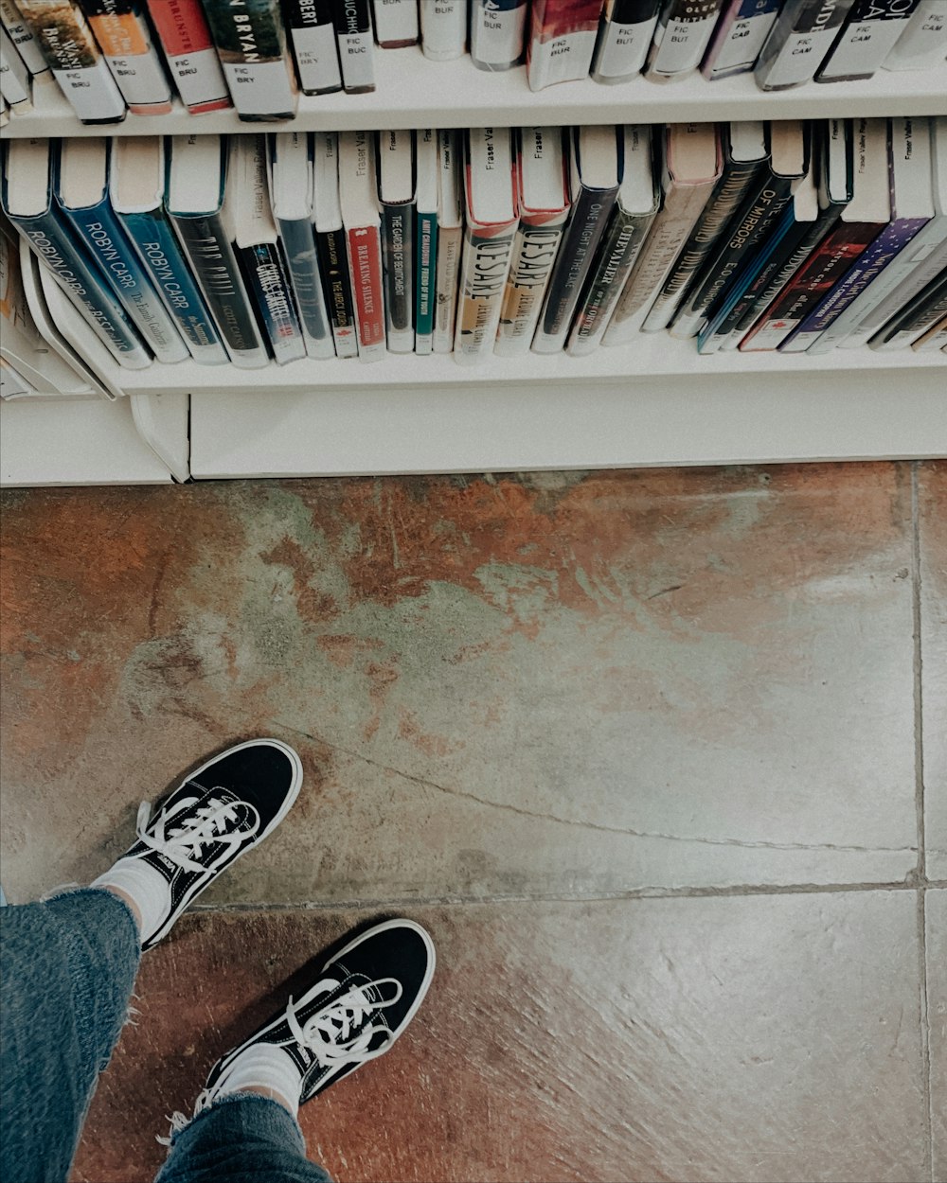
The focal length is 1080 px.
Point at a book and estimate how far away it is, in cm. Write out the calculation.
Position in the image: (484, 239)
Edge pixels: (474, 362), (496, 128)
Span in the image = √((496 - 474)² + (362 - 128)²) = 235 px
True span ≈ 17.6 cm
Depth = focal length × true span / span in the image = 1080 × 17.6 / 235 = 80.9 cm
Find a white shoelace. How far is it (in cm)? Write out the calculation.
Position in the image: (189, 831)
Edge pixels: (138, 838), (259, 821)
Span in the image = √((259 - 138)² + (838 - 821)²) = 122 px
True span ≈ 13.4 cm
Depth = focal length × true span / span in the image = 1080 × 13.4 / 122 = 118.6 cm
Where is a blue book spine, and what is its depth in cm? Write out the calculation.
Position in the image: (126, 277)
Edge pixels: (58, 194), (179, 361)
Span in the image = √((179 - 58)² + (361 - 194)²) = 206 px
True span ≈ 16.4 cm
Depth = focal length × true span / span in the image = 1080 × 16.4 / 206 = 86.0 cm
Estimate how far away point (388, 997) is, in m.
1.20
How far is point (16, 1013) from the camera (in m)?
0.85
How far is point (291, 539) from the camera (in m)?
1.30
